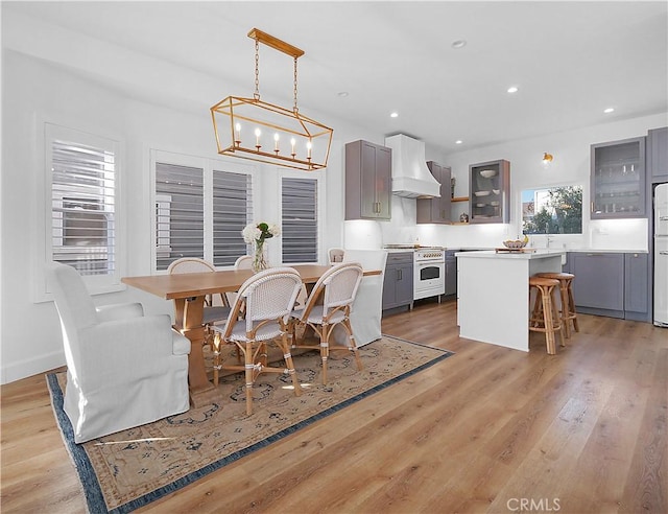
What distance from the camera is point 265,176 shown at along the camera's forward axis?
15.4 ft

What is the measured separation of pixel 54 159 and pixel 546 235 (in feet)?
21.6

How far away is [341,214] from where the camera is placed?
5.39m

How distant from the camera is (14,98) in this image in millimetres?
2764

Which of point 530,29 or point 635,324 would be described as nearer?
point 530,29

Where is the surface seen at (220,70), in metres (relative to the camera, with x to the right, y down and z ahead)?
(-1.16, -1.91, 3.64)

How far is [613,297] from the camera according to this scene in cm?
473

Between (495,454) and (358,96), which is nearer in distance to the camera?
(495,454)

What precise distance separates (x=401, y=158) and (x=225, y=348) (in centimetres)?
393

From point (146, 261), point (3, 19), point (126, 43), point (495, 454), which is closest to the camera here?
point (495, 454)

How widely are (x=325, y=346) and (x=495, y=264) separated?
6.63 ft

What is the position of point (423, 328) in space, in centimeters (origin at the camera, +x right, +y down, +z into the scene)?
(107, 86, 427)

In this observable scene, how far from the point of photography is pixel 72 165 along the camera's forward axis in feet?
10.2

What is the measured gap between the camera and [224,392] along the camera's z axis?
8.14ft

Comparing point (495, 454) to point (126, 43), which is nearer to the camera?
point (495, 454)

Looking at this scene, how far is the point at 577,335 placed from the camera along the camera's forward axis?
12.8ft

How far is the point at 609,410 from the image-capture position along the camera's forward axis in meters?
2.21

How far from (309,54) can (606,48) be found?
2.75 metres

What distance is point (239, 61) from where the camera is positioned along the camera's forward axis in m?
3.45

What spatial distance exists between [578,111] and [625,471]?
15.7 feet

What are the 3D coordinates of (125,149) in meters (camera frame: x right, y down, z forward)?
(-2.06, -1.06, 3.52)

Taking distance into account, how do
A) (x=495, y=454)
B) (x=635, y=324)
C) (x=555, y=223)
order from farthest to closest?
(x=555, y=223) → (x=635, y=324) → (x=495, y=454)

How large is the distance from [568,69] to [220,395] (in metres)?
4.47
